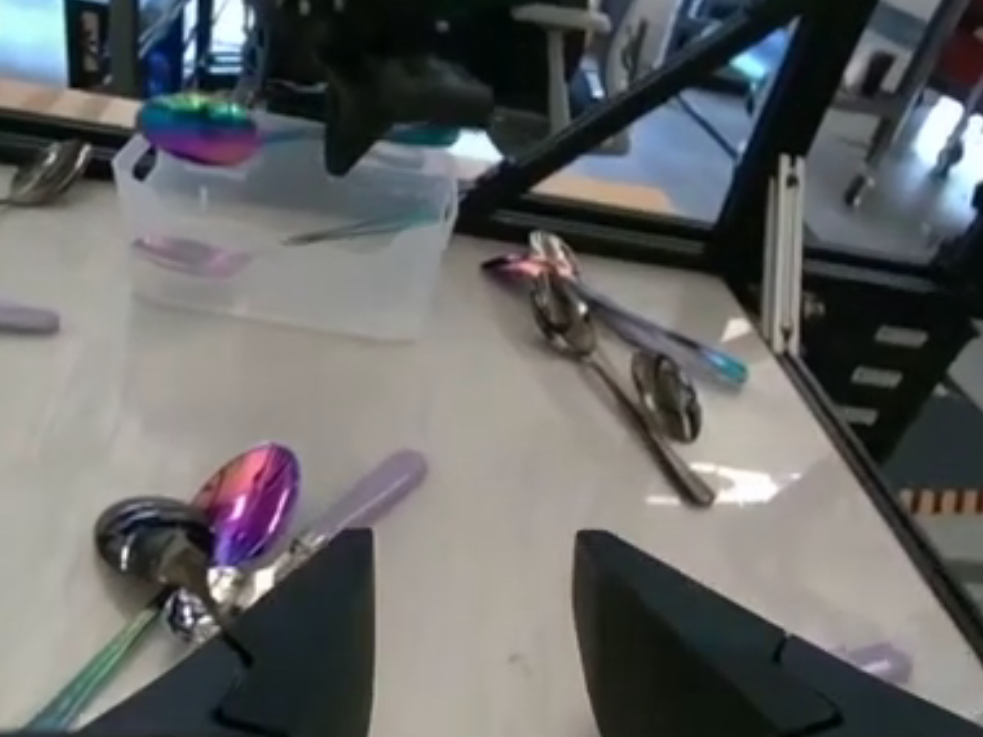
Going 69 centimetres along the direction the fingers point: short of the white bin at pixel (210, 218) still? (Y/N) N
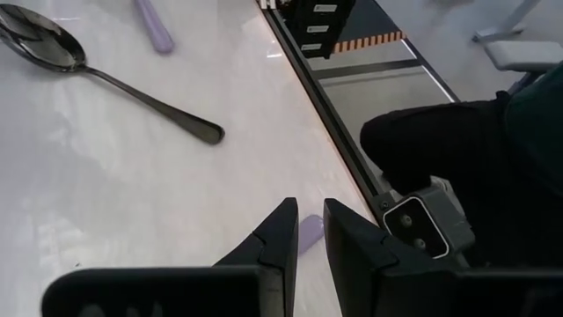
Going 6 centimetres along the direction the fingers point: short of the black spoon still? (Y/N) Y
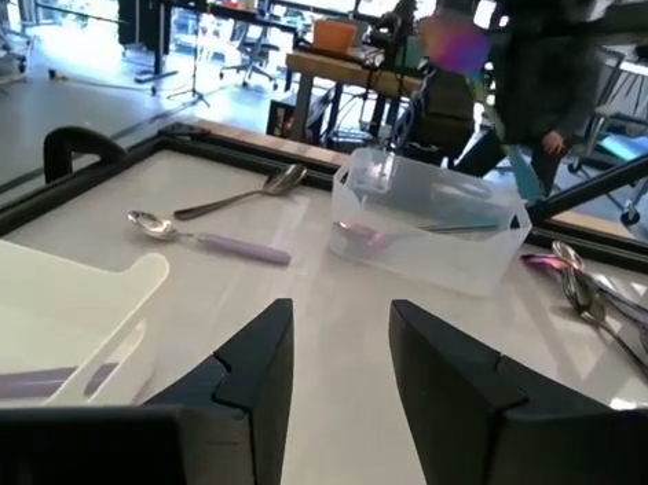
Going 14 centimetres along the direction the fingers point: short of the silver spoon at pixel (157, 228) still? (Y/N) Y
